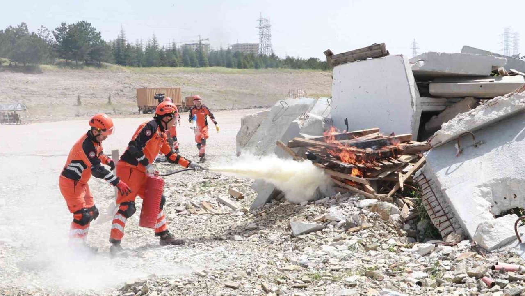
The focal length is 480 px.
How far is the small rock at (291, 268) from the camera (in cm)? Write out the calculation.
Opposite edges: (278, 268), (301, 268)
True size ≈ 24.5 cm
Size in pixels = 301 − 278 = 23 px
Depth = focal length × true size ÷ size in pixels = 480 × 24.5 ÷ 23 = 511.3 cm
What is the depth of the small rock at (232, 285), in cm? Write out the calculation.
Opposite edges: (224, 284), (240, 286)
True size ≈ 16.1 cm
Size in pixels = √((240 − 224)² + (286 − 284)²) = 16 px
Depth = focal length × true size ÷ size in pixels = 480 × 16.1 ÷ 16 = 483.0 cm
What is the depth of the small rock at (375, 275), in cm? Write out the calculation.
Opposite edges: (364, 272), (384, 277)
True size ≈ 20.2 cm
Size in pixels = √((384 − 364)² + (277 − 272)²) = 21 px
Depth = focal length × true size ÷ size in pixels = 480 × 20.2 ÷ 21 = 461.7 cm
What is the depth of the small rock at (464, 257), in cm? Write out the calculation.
Opposite edges: (455, 259), (476, 252)
True size ≈ 23.4 cm
Size in pixels = √((476 − 455)² + (259 − 252)²) = 22 px
Depth = focal length × true size ÷ size in pixels = 480 × 23.4 ÷ 22 = 510.5 cm
